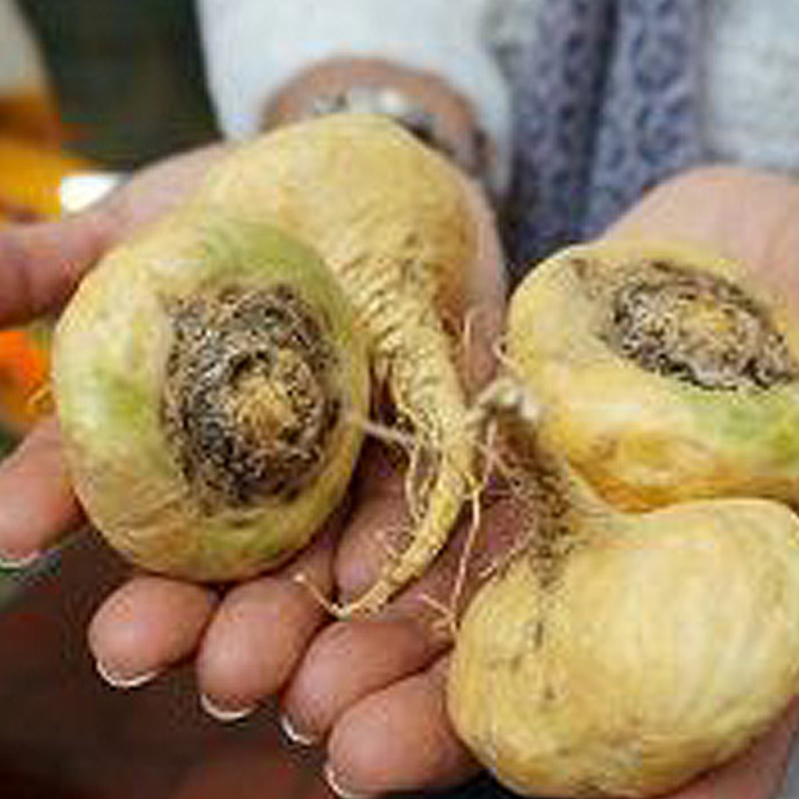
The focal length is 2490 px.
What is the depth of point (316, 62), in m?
0.591
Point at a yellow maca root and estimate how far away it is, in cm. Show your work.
Location: (384, 282)
Endpoints: (328, 118), (452, 530)
Apparent span = sqrt((452 - 328)^2 + (530 - 118)^2) = 430 px
Real span: about 9.1 cm
Depth = focal length * real span / apparent span = 2490 * 9.1 / 430 = 52.7 cm
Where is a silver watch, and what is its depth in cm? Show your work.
Location: (404, 118)
Endpoints: (320, 94), (484, 154)
Apparent span = sqrt((484 - 320)^2 + (154 - 94)^2) = 175 px
Real span: about 4.0 cm
Depth = focal length * real span / apparent span = 2490 * 4.0 / 175 = 56.9 cm
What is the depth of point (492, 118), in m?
0.588
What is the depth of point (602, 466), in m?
0.487
